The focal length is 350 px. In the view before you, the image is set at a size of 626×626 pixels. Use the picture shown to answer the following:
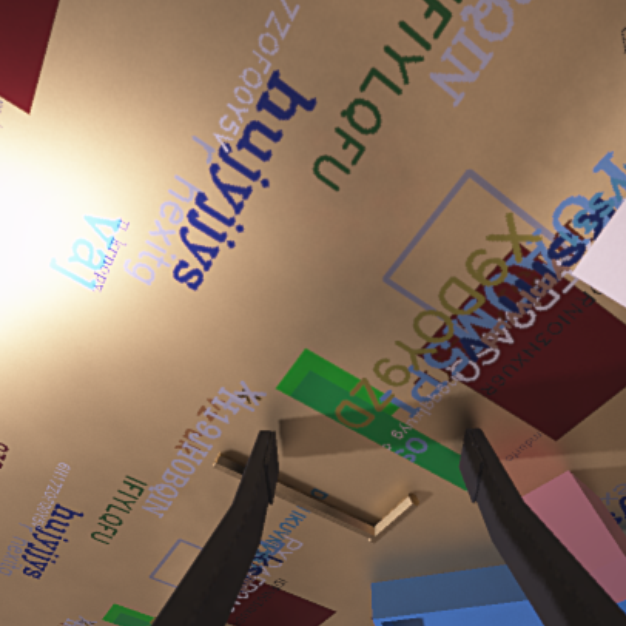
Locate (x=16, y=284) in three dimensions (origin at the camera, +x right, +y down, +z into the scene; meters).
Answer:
(-0.086, -0.009, 0.111)

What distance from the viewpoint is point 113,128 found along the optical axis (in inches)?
3.43

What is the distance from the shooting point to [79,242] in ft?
0.335

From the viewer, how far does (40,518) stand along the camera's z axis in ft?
0.535

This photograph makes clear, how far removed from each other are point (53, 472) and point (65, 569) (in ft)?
0.218

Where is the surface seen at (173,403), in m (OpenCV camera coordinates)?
(-0.047, 0.030, 0.126)

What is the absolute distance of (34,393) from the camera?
130 mm

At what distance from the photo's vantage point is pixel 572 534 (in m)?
0.110

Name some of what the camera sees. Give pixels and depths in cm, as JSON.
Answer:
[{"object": "block", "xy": [591, 535], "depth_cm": 10.6}, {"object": "hex key", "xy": [327, 508], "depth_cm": 13.9}]

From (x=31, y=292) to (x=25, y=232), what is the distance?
0.062 ft

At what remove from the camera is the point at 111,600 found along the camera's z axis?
0.189 m

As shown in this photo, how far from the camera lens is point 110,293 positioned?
10.9 centimetres

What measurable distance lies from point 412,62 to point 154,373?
0.379ft

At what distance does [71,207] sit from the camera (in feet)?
0.321
